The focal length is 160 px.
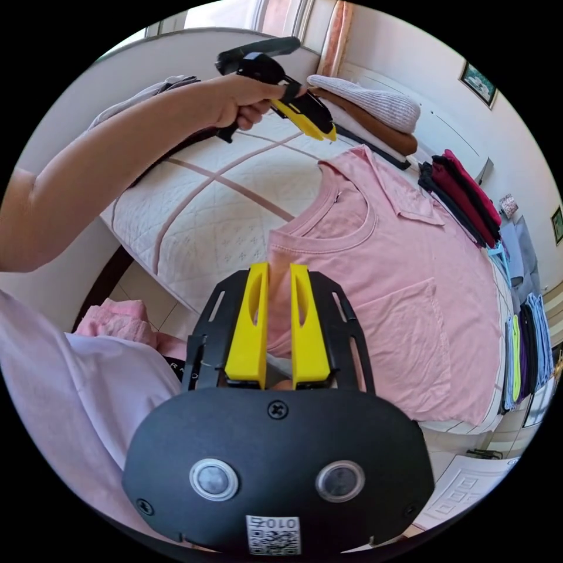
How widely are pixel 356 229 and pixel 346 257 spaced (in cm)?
5.5

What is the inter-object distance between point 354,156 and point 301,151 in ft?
0.445

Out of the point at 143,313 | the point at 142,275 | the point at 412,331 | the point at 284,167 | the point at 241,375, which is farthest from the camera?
the point at 142,275

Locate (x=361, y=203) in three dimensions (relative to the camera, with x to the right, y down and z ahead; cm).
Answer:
(12.9, -13.9, 23.0)

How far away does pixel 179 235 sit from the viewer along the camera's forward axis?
0.187m

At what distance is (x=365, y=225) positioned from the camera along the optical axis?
8.38 inches

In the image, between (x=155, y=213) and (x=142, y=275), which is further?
(x=142, y=275)

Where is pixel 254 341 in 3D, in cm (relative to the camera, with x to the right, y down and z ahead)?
(-1.3, 2.4, 7.2)

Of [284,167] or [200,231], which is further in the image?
[284,167]

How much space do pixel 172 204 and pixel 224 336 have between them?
0.232 metres

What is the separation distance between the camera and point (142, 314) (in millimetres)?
297

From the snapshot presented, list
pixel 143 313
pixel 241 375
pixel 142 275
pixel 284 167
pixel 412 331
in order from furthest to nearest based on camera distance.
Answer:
1. pixel 142 275
2. pixel 143 313
3. pixel 284 167
4. pixel 412 331
5. pixel 241 375

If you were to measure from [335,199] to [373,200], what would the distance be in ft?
0.284

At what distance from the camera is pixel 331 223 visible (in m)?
0.204

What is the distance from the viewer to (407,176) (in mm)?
343

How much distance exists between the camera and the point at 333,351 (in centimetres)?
6.8

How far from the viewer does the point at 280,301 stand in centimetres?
17.3

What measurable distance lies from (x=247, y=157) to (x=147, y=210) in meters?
0.194

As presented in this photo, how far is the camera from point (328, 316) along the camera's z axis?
8.3 cm

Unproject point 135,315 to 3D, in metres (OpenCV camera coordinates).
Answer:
(-0.330, 0.061, 0.280)

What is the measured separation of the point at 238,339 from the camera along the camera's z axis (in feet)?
0.237

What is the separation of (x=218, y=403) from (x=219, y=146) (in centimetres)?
40.4

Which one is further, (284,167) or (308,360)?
(284,167)
